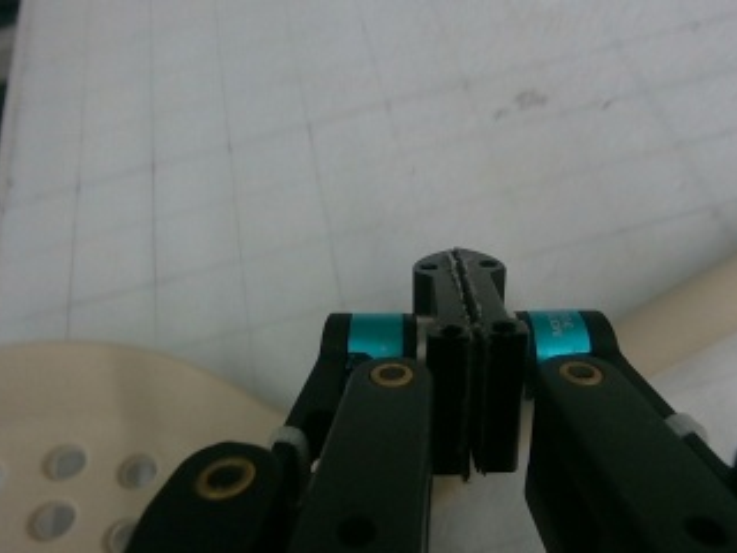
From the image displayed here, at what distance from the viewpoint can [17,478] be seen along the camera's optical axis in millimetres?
105

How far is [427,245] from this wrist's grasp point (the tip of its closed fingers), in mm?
20

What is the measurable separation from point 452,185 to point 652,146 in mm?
54

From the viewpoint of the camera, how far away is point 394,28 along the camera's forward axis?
160 mm

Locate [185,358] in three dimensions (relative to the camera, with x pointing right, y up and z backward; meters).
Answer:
(-0.044, -0.020, -0.124)

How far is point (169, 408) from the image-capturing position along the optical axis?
0.348 ft

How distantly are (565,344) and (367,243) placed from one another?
0.219ft

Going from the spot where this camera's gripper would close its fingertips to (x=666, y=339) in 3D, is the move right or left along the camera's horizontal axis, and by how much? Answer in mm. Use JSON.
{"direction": "right", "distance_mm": 42}

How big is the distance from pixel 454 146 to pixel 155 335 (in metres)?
0.09

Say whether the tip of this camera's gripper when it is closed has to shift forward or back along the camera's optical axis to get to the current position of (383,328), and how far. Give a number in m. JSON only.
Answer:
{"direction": "back", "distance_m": 0.035}

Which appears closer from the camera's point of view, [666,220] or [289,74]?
[666,220]

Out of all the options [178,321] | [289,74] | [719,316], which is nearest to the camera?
[719,316]

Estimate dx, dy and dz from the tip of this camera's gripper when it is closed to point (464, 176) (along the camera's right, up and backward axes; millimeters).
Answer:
(9, 33, -20)

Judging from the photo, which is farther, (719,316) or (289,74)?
(289,74)

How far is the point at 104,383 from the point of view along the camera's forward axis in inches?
4.32

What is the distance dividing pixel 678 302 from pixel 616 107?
0.06 m

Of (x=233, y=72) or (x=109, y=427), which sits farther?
(x=233, y=72)

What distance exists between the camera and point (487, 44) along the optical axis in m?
0.15

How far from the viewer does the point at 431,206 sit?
130 millimetres

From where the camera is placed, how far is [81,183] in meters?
0.15

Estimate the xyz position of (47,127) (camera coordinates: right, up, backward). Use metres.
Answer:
(-0.103, 0.048, -0.167)

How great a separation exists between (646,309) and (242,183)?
10.8cm

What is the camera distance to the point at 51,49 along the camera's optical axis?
0.605 feet

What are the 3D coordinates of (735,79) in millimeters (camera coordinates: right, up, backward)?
(101, 54, -130)

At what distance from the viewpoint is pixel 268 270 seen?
130mm

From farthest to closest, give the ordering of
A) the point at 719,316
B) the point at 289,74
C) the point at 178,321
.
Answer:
the point at 289,74 → the point at 178,321 → the point at 719,316
